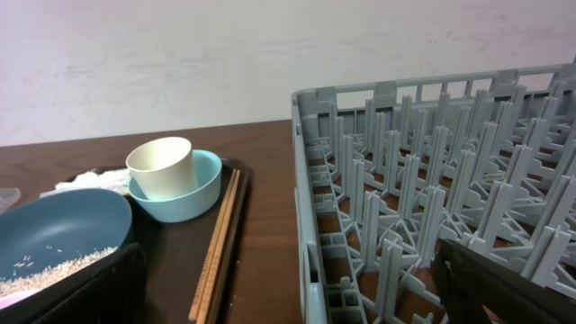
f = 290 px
1. Distance of pixel <530, 21> from the lens? Give it in centimeters. Return JSON.
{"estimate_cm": 52.5}
2. Judge whether pixel <185, 129> lies more than 100cm away from the camera. Return JSON.
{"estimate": false}
3. what's the real distance pixel <301, 139> to pixel <336, 184>
Give it in centimeters. Return JSON.
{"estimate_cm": 9.9}
4. What's the range from the camera to pixel <312, 170>? Give it in centimeters. Return JSON.
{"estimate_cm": 41.4}
5. What distance separates pixel <336, 184> from the camera? Give it in centimeters. Return JSON.
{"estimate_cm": 38.1}
6. Which is the far one, pixel <220, 79> or pixel <301, 139>? Return JSON.
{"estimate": "pixel <220, 79>"}
7. Say the depth of pixel <158, 233>. Give it in centimeters. Return JSON.
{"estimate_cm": 35.1}
8. How much distance lies between pixel <312, 170> and pixel <185, 129>, point to point? Give it in centimeters. Return JSON.
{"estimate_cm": 34.4}
